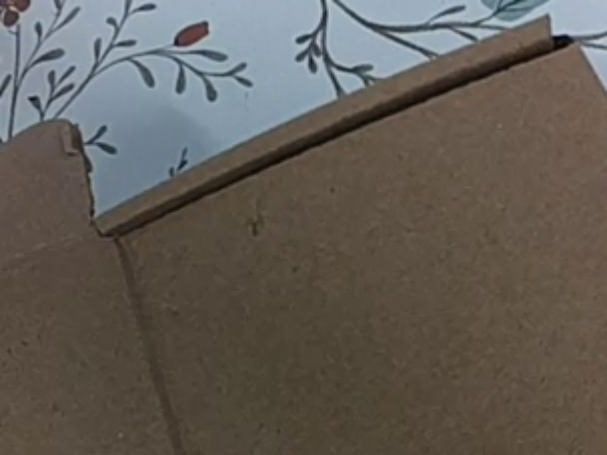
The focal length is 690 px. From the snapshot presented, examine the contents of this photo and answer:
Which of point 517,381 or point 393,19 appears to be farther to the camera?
point 393,19

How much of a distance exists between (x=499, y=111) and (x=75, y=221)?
7.8 cm

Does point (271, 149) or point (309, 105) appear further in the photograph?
point (309, 105)

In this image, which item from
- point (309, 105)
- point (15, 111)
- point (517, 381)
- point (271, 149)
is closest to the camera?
point (517, 381)

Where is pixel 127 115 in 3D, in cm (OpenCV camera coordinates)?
(-5.1, -3.3, 19.4)

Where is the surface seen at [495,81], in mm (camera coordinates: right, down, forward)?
(32, -25, 110)

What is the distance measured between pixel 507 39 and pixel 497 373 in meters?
0.057

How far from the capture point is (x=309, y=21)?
0.613 feet

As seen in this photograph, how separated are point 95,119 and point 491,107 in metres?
0.128

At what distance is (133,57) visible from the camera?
0.656 feet

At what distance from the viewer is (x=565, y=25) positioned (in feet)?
0.545

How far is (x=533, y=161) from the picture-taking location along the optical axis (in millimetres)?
104

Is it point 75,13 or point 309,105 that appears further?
point 75,13

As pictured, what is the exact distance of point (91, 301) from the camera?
11.5cm

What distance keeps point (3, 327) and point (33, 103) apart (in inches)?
4.45

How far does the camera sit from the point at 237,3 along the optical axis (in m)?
0.196

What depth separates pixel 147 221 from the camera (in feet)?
0.389

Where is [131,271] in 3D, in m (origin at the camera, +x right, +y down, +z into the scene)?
(-0.030, 0.007, 0.116)

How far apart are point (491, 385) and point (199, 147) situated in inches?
4.45

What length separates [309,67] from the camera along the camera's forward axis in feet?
0.597

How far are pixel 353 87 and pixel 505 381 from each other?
0.334 ft

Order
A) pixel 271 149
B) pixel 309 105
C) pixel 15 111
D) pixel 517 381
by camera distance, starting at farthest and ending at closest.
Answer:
pixel 15 111, pixel 309 105, pixel 271 149, pixel 517 381

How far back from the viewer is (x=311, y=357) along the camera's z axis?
0.104 meters
